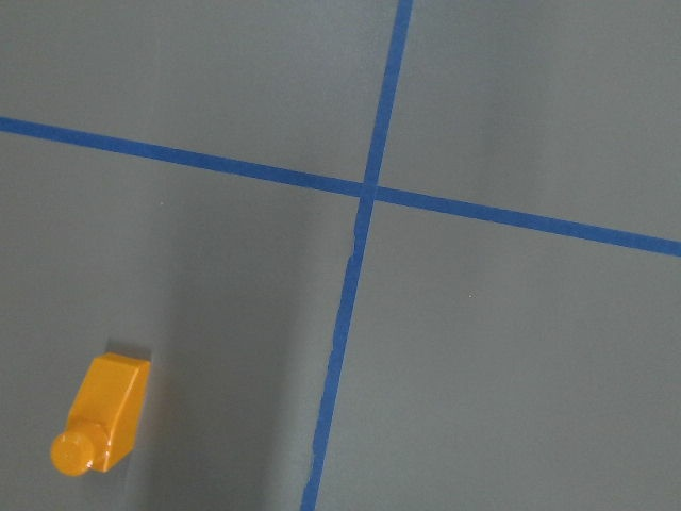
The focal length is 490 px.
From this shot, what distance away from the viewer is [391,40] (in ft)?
1.104

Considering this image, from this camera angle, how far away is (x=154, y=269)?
340 millimetres

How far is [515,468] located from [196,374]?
0.227m

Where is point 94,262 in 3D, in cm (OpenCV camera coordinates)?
(-17.1, 0.6, 34.1)

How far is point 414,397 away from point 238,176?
0.193 m

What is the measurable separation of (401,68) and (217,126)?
132 mm

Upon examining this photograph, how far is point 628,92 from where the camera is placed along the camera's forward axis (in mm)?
333

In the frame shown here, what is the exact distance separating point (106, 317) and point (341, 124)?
210mm

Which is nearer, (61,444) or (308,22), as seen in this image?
(61,444)

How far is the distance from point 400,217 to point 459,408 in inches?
5.34

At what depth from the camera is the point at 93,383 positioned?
1.033ft

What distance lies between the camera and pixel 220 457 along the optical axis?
339 mm

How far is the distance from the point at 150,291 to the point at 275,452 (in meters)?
0.140

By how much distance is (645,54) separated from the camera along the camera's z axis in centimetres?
33.3

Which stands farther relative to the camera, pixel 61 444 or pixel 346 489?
pixel 346 489

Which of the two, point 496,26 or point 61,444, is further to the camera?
point 496,26

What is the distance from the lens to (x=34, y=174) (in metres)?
0.342

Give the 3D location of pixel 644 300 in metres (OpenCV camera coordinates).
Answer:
(0.205, 0.032, 0.332)

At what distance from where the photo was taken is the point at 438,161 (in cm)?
33.6

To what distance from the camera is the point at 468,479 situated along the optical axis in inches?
13.17

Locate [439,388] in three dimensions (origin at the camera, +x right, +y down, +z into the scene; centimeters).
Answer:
(6.7, 9.1, 33.5)
